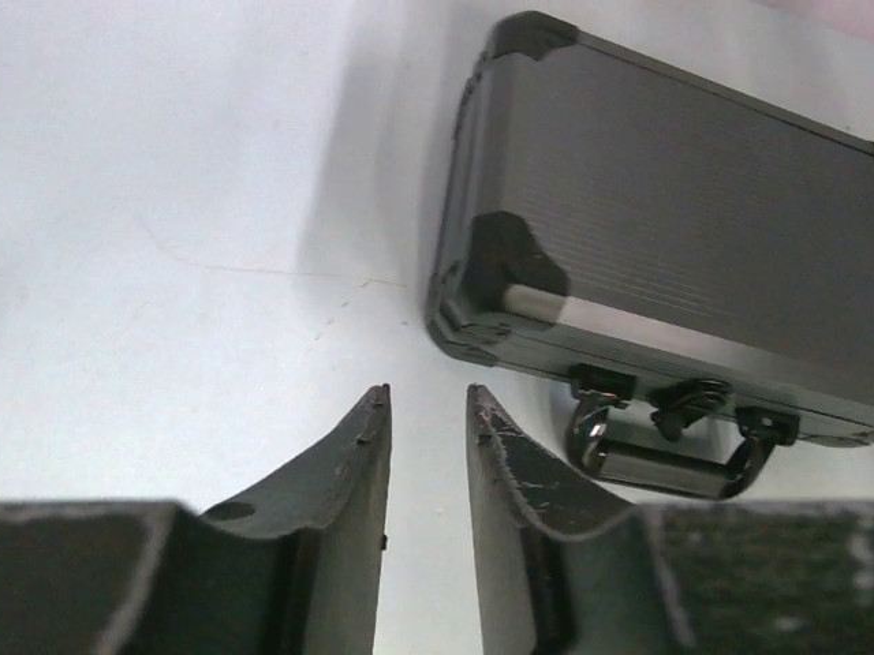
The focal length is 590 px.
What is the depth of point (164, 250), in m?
0.341
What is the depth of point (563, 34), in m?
0.361
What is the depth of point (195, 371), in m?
0.323
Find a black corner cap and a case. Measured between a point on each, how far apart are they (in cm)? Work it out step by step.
Black corner cap: pixel (531, 33), depth ≈ 35.4 cm
Case: pixel (687, 265), depth ≈ 32.3 cm
Gap in the image plane ≈ 16.5 cm
Depth gap = 35.4 - 32.3 = 3.1 cm
Total distance = sqrt(gap in the image plane^2 + depth gap^2) = sqrt(16.5^2 + 3.1^2) = 16.8 cm
